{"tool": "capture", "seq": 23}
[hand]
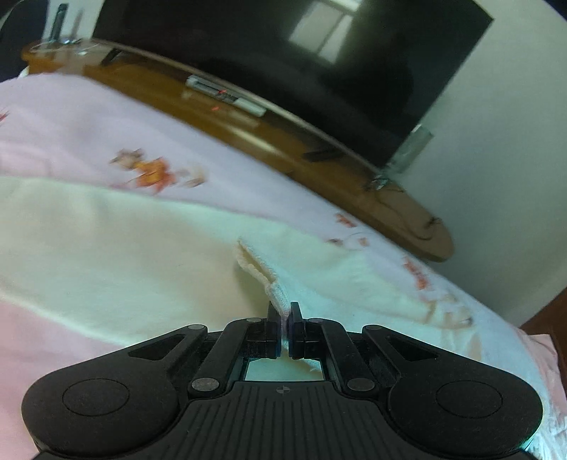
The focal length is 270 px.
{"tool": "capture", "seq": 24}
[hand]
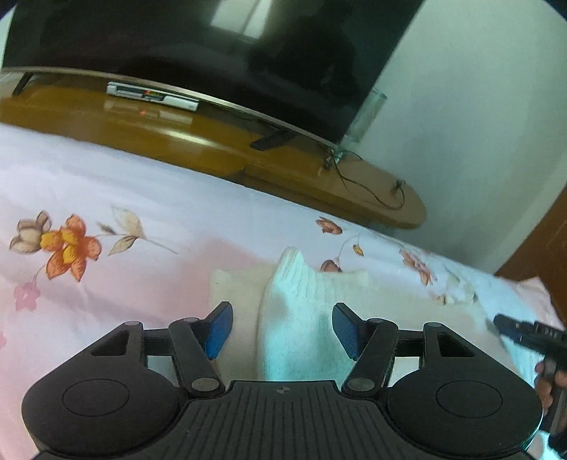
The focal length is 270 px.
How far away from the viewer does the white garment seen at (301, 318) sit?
6.5 inches

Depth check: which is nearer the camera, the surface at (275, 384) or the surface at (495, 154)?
the surface at (275, 384)

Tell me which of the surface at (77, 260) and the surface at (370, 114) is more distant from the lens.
the surface at (370, 114)

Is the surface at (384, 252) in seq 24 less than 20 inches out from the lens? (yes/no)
yes

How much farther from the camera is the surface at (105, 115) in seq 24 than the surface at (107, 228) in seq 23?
10.6 inches

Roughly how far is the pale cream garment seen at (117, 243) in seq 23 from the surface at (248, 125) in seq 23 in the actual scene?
23.7 inches

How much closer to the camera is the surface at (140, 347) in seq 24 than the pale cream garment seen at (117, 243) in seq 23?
3.5 inches

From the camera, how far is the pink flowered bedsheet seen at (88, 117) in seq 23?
9.0 inches

